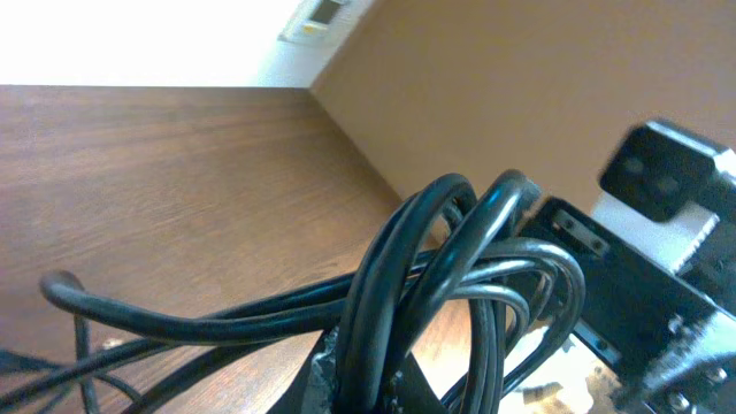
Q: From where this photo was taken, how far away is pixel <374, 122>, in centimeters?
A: The range from the camera to pixel <374, 122> is 96.3 cm.
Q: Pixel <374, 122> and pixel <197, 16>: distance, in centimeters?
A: Going straight from pixel <374, 122> to pixel <197, 16> covers 49.0 cm.
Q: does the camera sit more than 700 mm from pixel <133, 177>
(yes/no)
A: no
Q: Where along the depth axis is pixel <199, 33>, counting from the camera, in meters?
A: The range from the camera to pixel <199, 33> is 0.594 m.
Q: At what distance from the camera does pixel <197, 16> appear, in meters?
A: From the viewpoint of this photo, pixel <197, 16> is 0.563 m away.
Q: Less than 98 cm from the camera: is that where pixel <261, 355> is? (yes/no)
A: yes
